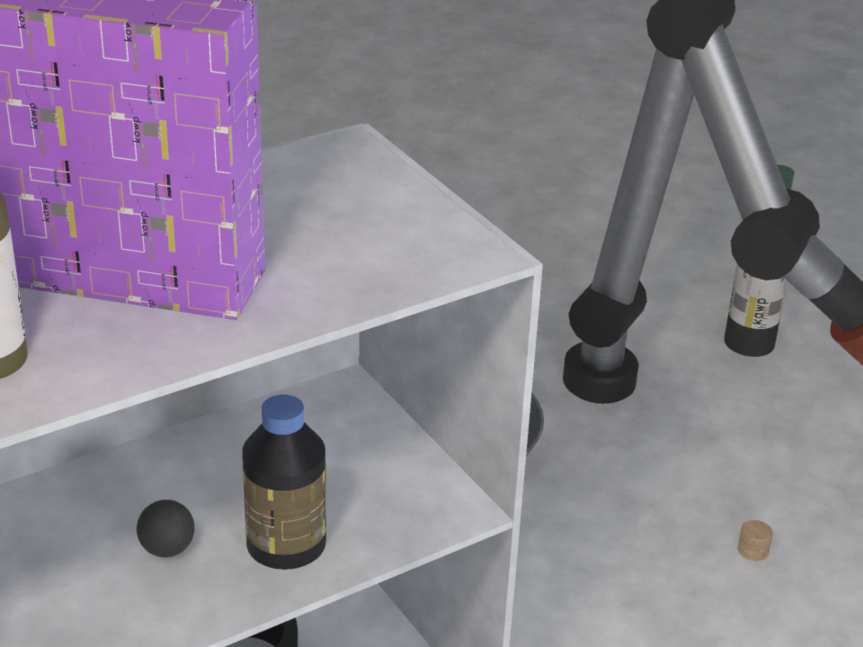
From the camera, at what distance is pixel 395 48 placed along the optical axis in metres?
2.484

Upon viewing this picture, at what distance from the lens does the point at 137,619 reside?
1.104m

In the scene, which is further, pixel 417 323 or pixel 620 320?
pixel 620 320

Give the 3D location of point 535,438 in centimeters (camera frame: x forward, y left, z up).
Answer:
(159.7, -10.7, -11.8)

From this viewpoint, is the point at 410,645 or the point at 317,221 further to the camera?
the point at 410,645

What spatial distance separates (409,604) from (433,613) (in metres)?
0.047

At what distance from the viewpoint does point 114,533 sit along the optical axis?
1.177 metres

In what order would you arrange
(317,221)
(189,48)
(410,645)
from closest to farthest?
(189,48) < (317,221) < (410,645)

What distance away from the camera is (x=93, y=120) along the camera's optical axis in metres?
0.942

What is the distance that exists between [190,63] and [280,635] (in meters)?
0.642

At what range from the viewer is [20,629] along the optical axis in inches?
42.99

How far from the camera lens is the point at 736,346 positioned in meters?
1.814

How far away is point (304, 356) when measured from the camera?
1.327 m

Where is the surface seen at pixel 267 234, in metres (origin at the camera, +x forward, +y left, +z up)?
(1.093, 0.116, 0.063)

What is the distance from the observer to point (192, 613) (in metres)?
1.110

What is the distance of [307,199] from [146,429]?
0.266 meters

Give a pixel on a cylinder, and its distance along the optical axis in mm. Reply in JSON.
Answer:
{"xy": [755, 540], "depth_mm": 1510}

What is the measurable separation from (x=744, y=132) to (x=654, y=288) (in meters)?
0.503
